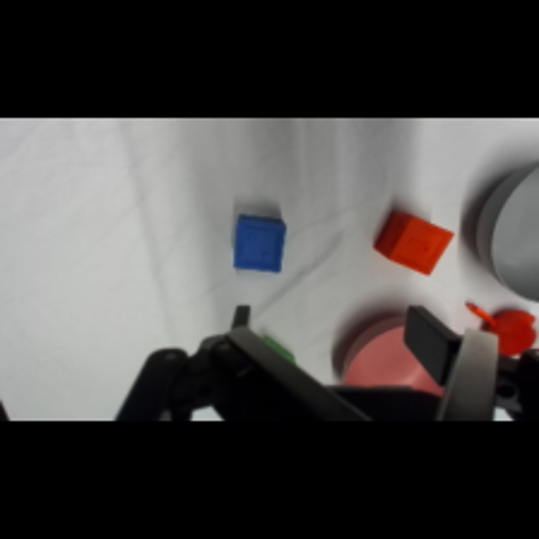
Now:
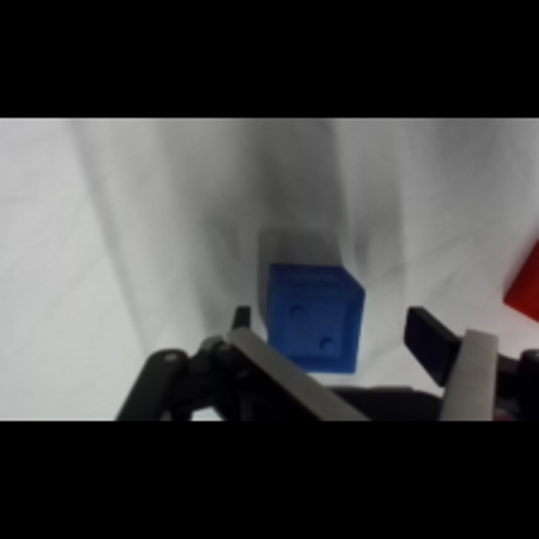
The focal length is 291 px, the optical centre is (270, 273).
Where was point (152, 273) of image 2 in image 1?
[169, 215]
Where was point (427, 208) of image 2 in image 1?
[329, 189]
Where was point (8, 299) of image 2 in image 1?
[78, 225]
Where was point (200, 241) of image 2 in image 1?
[200, 198]
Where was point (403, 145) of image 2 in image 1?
[316, 152]
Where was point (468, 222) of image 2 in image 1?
[351, 199]
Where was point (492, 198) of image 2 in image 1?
[364, 186]
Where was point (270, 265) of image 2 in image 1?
[239, 215]
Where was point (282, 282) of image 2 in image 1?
[244, 220]
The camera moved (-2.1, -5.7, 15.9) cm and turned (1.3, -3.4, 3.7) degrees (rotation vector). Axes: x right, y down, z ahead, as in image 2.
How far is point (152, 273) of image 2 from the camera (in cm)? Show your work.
In image 1: (169, 215)
Lens distortion: small
Without the rotation = (169, 215) rotated by (-1.3, 3.4, -3.7) degrees = (185, 229)
Parallax in y = 229 - 273 = -44 px
Pixels from centre = 229 - 273 = -44 px
Depth = (focal length * move down - pixels from centre * move ahead) / parallax = (291 * (-5.7) - (-44) * 15.9) / (-44) = (-1658.7 - (-699.6)) / (-44) = -959.1 / (-44) = 21.8 cm
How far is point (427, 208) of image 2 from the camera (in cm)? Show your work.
In image 1: (329, 189)
Lens distortion: small
Without the rotation = (329, 189) rotated by (-1.3, 3.4, -3.7) degrees = (341, 191)
Parallax in x = 341 - 427 = -86 px
Pixels from centre = 341 - 270 = 71 px
Depth = (focal length * move right - pixels from centre * move ahead) / parallax = (291 * (-2.1) - 71 * 15.9) / (-86) = (-611.1 - 1128.9) / (-86) = -1740 / (-86) = 20.2 cm
